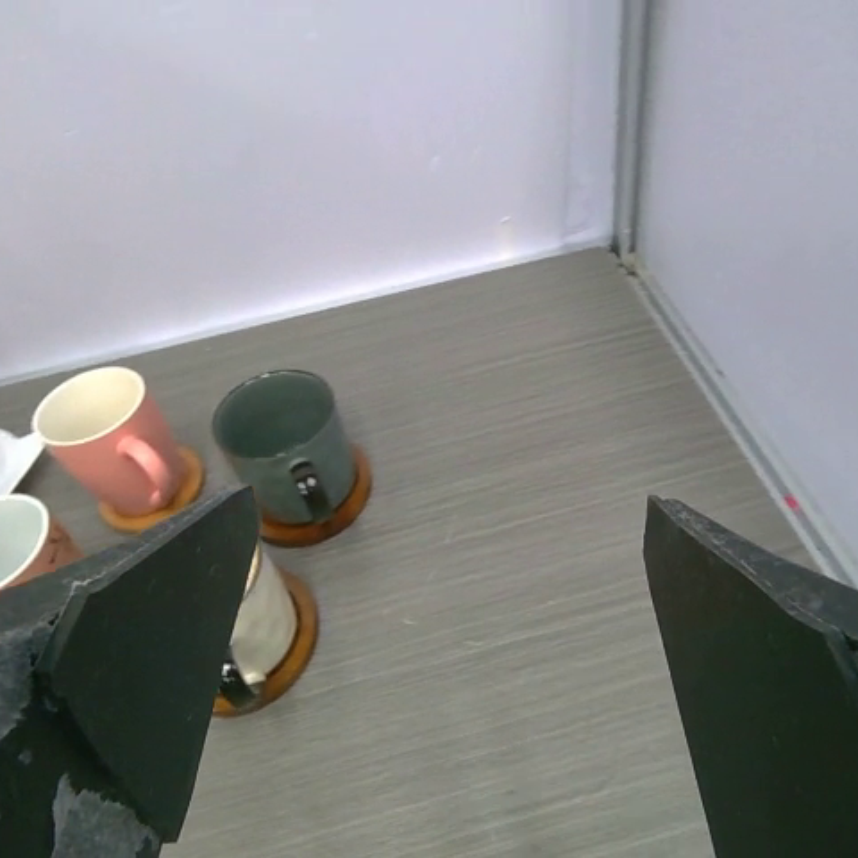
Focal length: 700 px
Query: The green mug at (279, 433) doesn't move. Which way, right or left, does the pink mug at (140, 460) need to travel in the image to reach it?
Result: right
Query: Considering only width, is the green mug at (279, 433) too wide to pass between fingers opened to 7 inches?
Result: no
